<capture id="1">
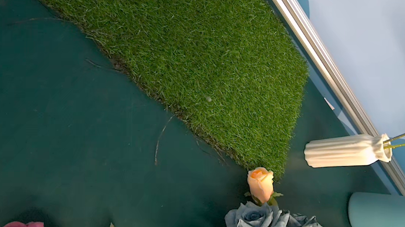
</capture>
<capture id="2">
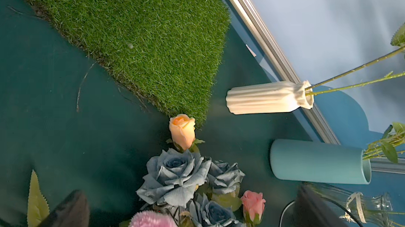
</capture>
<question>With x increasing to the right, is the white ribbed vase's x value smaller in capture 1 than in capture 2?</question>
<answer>no</answer>
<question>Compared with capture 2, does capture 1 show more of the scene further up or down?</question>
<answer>up</answer>
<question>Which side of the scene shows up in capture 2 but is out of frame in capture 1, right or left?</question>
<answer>right</answer>
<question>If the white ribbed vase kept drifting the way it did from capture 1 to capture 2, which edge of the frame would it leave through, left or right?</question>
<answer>left</answer>
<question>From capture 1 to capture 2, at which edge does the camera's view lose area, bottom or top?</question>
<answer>top</answer>
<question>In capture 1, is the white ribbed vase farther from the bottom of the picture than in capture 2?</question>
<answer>no</answer>
